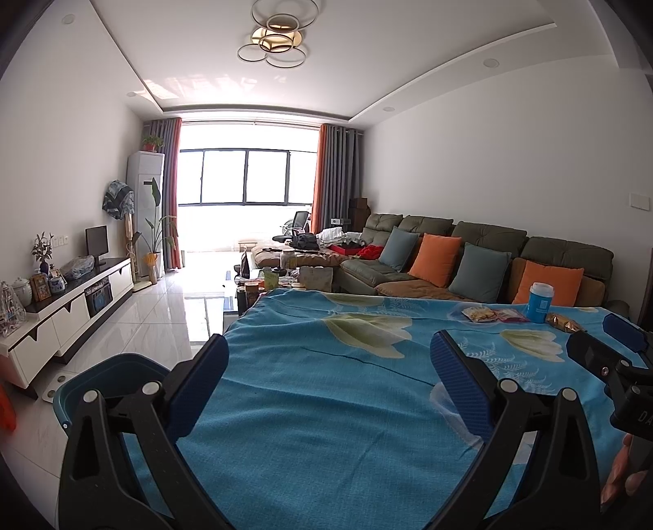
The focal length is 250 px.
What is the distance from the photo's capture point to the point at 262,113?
9.980ft

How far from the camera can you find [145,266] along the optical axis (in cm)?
257.5

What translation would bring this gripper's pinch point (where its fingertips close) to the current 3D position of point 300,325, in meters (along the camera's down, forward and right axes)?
(0.054, 0.216, -0.040)

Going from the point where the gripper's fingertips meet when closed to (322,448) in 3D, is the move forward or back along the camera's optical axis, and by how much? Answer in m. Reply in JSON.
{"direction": "forward", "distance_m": 0.023}

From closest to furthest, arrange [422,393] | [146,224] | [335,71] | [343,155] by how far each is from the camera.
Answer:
[422,393]
[335,71]
[146,224]
[343,155]

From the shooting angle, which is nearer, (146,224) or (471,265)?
(471,265)

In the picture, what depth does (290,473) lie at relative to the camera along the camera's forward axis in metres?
0.126

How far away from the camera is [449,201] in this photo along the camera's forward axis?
2176 millimetres

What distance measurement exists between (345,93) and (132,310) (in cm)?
330.4

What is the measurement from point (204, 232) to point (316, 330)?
464.9 cm

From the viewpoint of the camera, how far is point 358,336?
33.1 centimetres

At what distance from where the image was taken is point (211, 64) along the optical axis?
5.415 feet

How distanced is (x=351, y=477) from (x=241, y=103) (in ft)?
12.224

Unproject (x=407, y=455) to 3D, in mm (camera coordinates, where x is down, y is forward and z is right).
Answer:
(149, 144, 60)

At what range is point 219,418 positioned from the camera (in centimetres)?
16.9

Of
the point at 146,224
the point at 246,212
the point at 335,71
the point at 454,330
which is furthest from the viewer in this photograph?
the point at 246,212

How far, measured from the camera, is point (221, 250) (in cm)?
447.3

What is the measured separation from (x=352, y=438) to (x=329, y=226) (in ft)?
12.184

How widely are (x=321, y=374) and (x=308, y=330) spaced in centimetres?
9.0

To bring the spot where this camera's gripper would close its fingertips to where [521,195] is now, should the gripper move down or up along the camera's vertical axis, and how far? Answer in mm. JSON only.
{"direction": "up", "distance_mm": 531}

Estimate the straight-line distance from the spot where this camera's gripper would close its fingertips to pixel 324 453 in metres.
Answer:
0.111

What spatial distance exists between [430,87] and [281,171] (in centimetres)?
325.9

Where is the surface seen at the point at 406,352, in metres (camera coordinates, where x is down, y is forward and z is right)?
(0.117, 0.300, 0.099)

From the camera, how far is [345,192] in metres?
3.819

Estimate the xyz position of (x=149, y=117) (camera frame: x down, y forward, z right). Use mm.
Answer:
(-2119, 2488, -2623)

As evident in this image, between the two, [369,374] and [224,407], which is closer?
[224,407]
